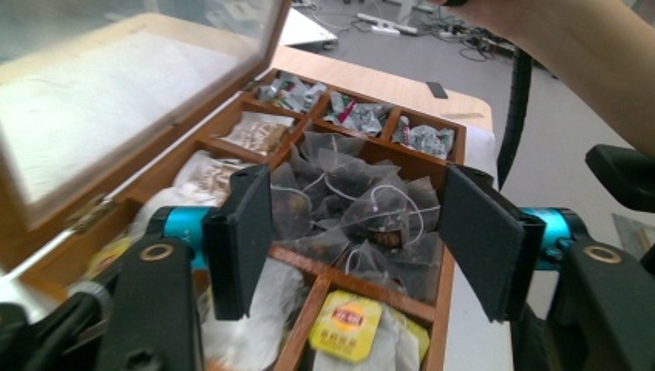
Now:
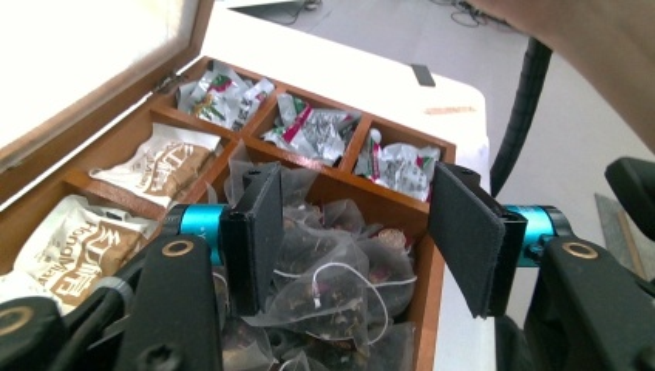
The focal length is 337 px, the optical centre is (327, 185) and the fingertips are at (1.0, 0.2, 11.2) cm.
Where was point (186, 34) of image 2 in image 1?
[261, 54]
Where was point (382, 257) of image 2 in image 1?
[416, 193]
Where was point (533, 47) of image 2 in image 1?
[516, 64]
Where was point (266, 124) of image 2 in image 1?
[323, 112]
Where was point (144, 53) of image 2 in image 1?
[234, 65]
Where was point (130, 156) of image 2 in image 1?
[229, 132]
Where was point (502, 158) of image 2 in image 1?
[504, 153]
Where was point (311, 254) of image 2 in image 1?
[367, 183]
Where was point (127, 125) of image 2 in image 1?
[229, 110]
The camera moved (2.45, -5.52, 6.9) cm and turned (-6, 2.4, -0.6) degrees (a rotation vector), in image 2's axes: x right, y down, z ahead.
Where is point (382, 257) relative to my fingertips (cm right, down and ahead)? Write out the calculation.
Same point in image 1: (416, 193)
Lens distortion: small
Without the rotation = (416, 193) rotated by (6, -2.4, 0.6) degrees = (401, 159)
Shift in y = 159 − 257 = -98 px
Pixels from centre = 159 − 185 = -26 px
Depth = (focal length × move down − pixels from centre × move ahead) / shift = (337 × (-5.52) − (-26) × 6.9) / (-98) = (-1860.24 − (-179.4)) / (-98) = -1680.84 / (-98) = 17.2 cm
Right of the camera = (x − centre x) × depth / focal length = (382 − 327) × 17.2 / 337 = 2.8 cm
Down from the camera = (y − centre y) × depth / focal length = (257 − 185) × 17.2 / 337 = 3.7 cm
Offset = (right, down, depth) − fingertips = (2.8, 3.7, 17.2) − (1.0, 0.2, 11.2) = (1.8, 3.5, 6.0) cm
Would closing now pinch that exact spot? no
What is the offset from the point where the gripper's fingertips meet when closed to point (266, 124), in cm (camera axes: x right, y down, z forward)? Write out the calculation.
Same point in image 1: (323, 112)
Lens distortion: small
Without the rotation = (323, 112) rotated by (6, -2.4, 0.6) degrees = (310, 74)
Shift in y = 74 − 124 = -50 px
Pixels from centre = 74 − 185 = -111 px
Depth = (focal length × move down − pixels from centre × move ahead) / shift = (337 × (-5.52) − (-111) × 6.9) / (-50) = (-1860.24 − (-765.9)) / (-50) = -1094.34 / (-50) = 21.9 cm
Right of the camera = (x − centre x) × depth / focal length = (266 − 327) × 21.9 / 337 = -4.0 cm
Down from the camera = (y − centre y) × depth / focal length = (124 − 185) × 21.9 / 337 = -4.0 cm
Offset = (right, down, depth) − fingertips = (-4.0, -4.0, 21.9) − (1.0, 0.2, 11.2) = (-5.0, -4.2, 10.7) cm
Would closing now pinch that exact spot? no
